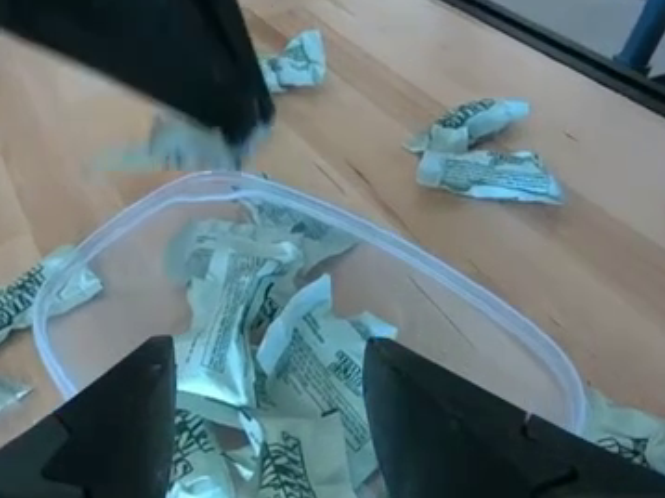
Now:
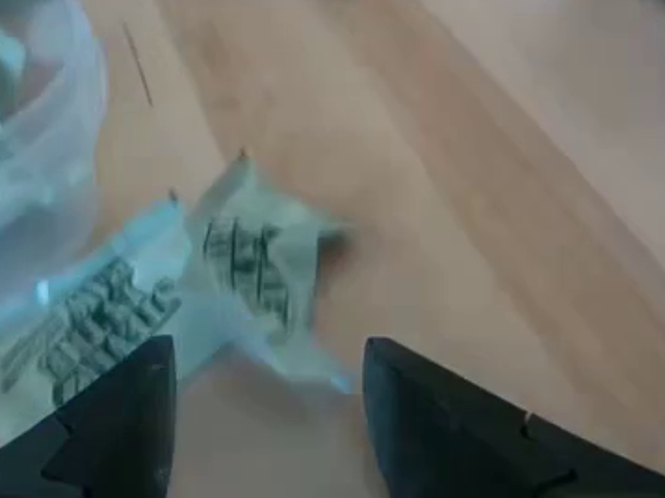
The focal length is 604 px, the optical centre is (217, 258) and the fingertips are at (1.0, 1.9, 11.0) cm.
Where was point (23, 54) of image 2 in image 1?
[392, 327]
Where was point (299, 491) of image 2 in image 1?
out of view
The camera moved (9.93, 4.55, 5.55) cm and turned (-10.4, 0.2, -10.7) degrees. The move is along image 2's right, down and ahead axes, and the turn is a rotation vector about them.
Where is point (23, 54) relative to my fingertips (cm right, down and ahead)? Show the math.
In image 1: (392, 327)
Lens distortion: small
Corrected for the turn = (392, 327) rotated by (10.4, -0.2, 10.7) degrees = (383, 248)
Shift in x = 383 - 23 = 360 px
Pixels from centre = 383 - 217 = 166 px
Depth = (focal length * move right - pixels from centre * move ahead) / shift = (604 * 9.93 - 166 * 5.55) / 360 = (5997.72 - 921.3) / 360 = 5076.42 / 360 = 14.1 cm
Right of the camera = (x - centre x) * depth / focal length = (23 - 217) * 14.1 / 604 = -4.5 cm
Down from the camera = (y - centre y) * depth / focal length = (54 - 258) * 14.1 / 604 = -4.8 cm
From the fingertips = (right, down, depth) - fingertips = (-4.5, -4.8, 14.1) - (1.0, 1.9, 11.0) = (-5.5, -6.7, 3.1) cm
Between the fingers? no
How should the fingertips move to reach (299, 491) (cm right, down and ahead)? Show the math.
In image 1: out of view, so can't triangulate
Depth by eye ~ 10.1 cm
Right of the camera = (x - centre x) * depth / focal length = (299 - 217) * 10.1 / 604 = 1.4 cm
Down from the camera = (y - centre y) * depth / focal length = (491 - 258) * 10.1 / 604 = 3.9 cm
From the fingertips = (right, down, depth) - fingertips = (1.4, 3.9, 10.1) - (1.0, 1.9, 11.0) = (0.4, 2.0, -0.9) cm
Between the fingers? maybe
